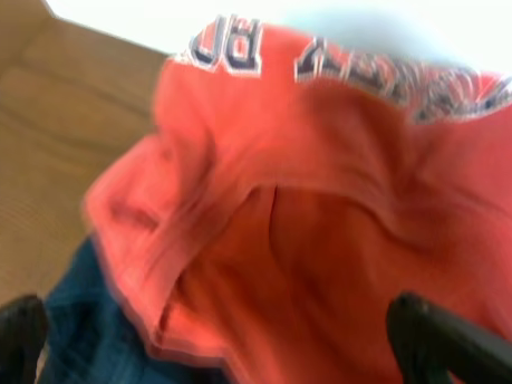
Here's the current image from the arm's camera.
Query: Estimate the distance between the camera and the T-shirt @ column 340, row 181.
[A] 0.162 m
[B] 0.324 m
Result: [A]
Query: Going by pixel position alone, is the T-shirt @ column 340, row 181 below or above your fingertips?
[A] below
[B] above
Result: [B]
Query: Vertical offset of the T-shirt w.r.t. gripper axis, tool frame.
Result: 0.002 m up
